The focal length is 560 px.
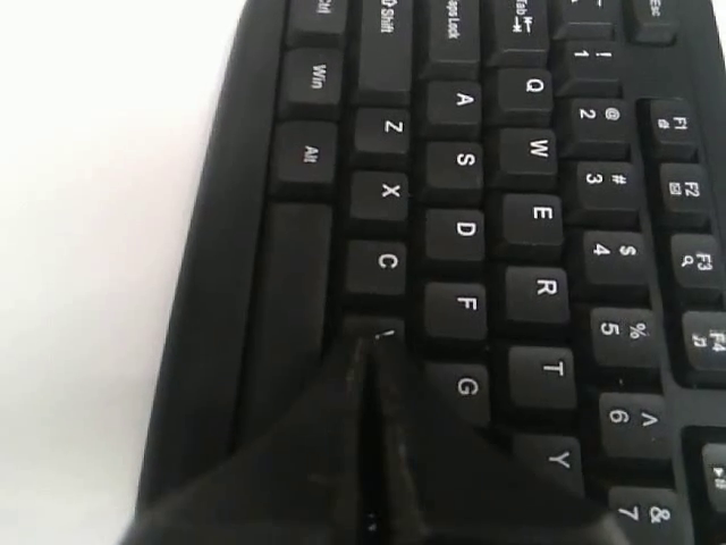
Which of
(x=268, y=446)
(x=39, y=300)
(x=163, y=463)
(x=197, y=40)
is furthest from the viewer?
(x=197, y=40)

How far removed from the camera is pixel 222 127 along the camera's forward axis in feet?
0.502

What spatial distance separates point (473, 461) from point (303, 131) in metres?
0.102

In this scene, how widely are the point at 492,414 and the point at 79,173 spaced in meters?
0.128

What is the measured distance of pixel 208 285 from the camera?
136 mm

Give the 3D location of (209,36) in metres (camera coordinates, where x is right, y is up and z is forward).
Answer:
(-0.047, 0.066, 0.175)

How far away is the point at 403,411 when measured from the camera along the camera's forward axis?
83 millimetres

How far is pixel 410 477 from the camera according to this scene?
0.063 m

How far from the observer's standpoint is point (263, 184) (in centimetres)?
14.5

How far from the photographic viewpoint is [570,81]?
0.152 m

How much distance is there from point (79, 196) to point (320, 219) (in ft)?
0.232

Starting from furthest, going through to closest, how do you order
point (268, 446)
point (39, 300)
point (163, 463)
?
point (39, 300), point (163, 463), point (268, 446)

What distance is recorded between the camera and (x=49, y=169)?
0.160 m

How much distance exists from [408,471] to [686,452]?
3.42 inches

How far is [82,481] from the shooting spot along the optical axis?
5.21 inches

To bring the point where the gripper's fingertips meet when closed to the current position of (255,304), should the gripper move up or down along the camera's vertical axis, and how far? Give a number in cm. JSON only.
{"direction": "up", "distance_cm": 2.0}

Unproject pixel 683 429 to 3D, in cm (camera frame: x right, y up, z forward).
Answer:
(7.0, -3.9, 12.3)

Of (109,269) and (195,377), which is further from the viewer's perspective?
(109,269)

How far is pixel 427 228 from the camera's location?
5.41 inches

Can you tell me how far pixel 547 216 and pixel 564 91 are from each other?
0.038 m

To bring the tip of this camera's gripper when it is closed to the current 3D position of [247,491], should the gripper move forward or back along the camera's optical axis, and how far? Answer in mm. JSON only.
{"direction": "back", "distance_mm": 59}

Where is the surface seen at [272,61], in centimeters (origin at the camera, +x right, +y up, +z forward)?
(-2.5, 5.3, 15.8)

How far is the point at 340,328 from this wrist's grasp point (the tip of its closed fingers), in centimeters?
1.9

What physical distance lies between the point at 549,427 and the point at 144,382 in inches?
3.80

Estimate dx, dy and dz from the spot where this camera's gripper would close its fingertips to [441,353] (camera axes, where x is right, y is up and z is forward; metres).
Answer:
(0.017, 0.010, 0.008)

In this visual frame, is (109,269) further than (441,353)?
Yes

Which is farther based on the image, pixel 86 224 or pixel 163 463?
pixel 86 224
